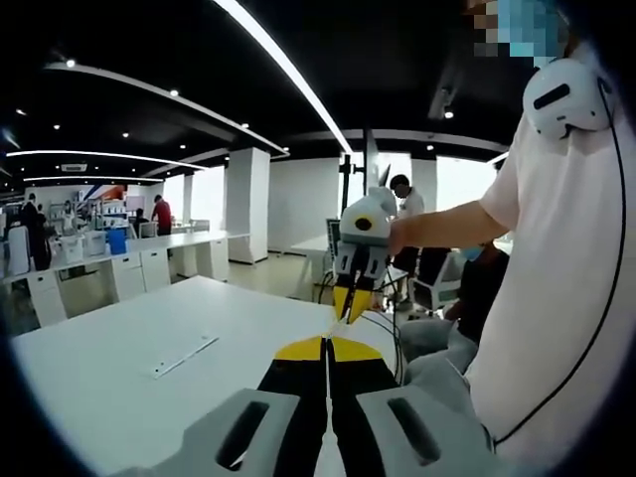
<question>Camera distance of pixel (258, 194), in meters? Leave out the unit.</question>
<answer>4.598</answer>
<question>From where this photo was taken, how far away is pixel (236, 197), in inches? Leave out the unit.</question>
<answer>175.0</answer>
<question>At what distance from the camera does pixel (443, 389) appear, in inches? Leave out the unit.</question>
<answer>10.9</answer>
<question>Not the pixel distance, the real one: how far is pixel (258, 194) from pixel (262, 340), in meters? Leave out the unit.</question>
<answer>4.380</answer>
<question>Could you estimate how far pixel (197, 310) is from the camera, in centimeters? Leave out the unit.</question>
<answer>76.3</answer>
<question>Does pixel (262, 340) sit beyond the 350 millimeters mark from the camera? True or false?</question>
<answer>true</answer>
